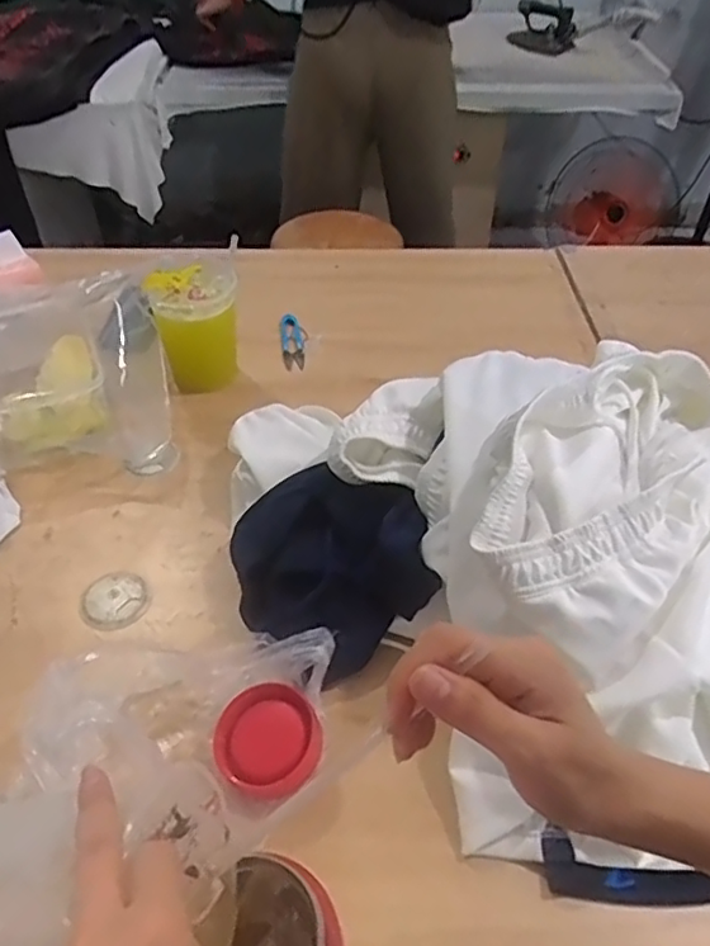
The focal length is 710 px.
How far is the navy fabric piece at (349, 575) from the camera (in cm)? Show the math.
Endpoints: (255, 633), (405, 487)
True span ≈ 20.0 cm
Apparent span = √((405 − 255)² + (633 − 487)²) = 209 px
Distance from the camera = focal length × true span / apparent span = 710 × 20.0 / 209 = 67.9 cm
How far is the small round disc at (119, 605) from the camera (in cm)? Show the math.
Endpoints: (80, 601), (149, 601)
True span ≈ 6.8 cm
Apparent span = 149 − 80 = 69 px
Distance from the camera = focal length × true span / apparent span = 710 × 6.8 / 69 = 70.0 cm
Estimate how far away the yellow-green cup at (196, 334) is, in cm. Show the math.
Endpoints: (190, 263), (190, 393)
True span ≈ 16.7 cm
Apparent span = 393 − 263 = 130 px
Distance from the camera = focal length × true span / apparent span = 710 × 16.7 / 130 = 91.2 cm
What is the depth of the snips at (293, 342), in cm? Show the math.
Endpoints: (292, 314), (298, 369)
True span ≈ 7.8 cm
Apparent span = √((298 − 292)² + (369 − 314)²) = 55 px
Distance from the camera = focal length × true span / apparent span = 710 × 7.8 / 55 = 100.7 cm
